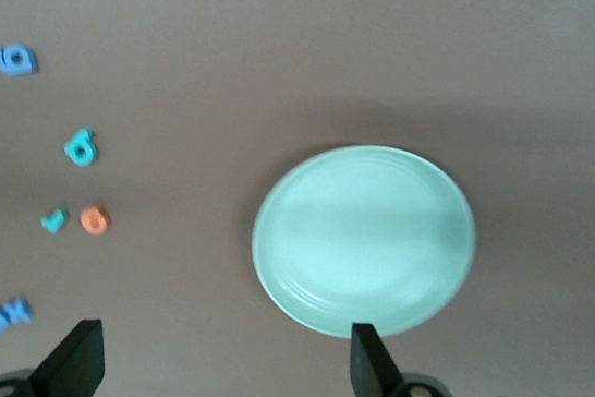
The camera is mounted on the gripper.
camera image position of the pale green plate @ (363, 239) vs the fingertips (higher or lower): higher
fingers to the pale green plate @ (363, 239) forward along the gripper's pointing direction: 239 millimetres
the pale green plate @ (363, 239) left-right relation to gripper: right
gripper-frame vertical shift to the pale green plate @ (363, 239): down 27 millimetres
